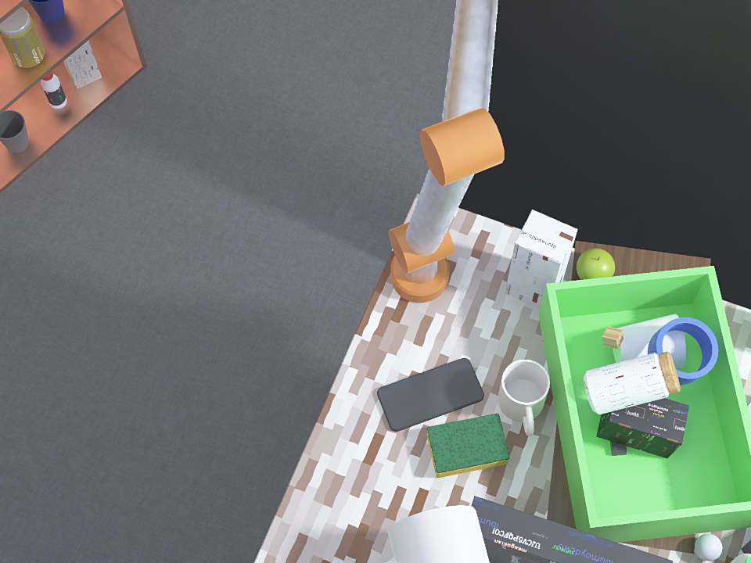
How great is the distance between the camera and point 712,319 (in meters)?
2.02

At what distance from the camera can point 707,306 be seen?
2.04 metres

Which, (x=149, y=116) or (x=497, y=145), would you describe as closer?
(x=497, y=145)

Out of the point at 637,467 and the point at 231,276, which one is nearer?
the point at 637,467

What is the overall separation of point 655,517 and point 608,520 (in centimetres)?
6.7

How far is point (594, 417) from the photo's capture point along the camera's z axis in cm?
204.6

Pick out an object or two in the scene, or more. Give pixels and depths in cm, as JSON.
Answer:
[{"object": "sponge", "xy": [468, 445], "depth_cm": 200.0}, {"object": "jar", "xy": [631, 382], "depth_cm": 189.7}]

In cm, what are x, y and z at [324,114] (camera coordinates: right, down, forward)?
(-13.0, -42.4, 334.4)

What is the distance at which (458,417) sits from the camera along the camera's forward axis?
2.05 m

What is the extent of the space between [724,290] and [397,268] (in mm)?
824

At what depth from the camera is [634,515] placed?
1864 mm

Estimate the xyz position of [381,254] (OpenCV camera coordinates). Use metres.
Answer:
(0.014, -0.065, 3.181)

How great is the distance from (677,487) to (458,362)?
38.5cm

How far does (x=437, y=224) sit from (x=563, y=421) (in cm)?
38.5

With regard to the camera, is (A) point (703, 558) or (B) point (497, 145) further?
(A) point (703, 558)

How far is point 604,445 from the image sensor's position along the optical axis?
2028 millimetres

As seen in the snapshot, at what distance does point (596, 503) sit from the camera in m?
1.99

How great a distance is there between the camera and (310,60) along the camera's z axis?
3411 millimetres
